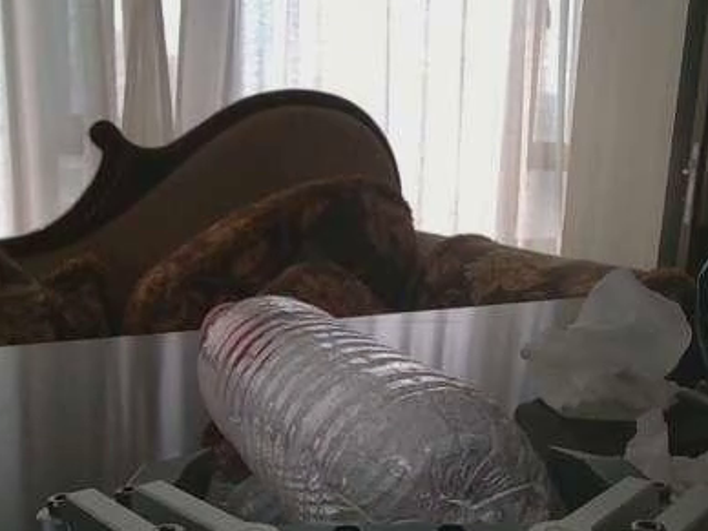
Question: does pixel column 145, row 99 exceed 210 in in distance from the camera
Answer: No.

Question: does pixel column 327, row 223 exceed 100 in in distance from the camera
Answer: No.

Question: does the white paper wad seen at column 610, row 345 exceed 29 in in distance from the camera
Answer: No.

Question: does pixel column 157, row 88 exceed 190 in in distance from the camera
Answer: No.

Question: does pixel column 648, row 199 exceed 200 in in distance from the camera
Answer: No.

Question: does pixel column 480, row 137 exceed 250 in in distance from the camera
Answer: No.

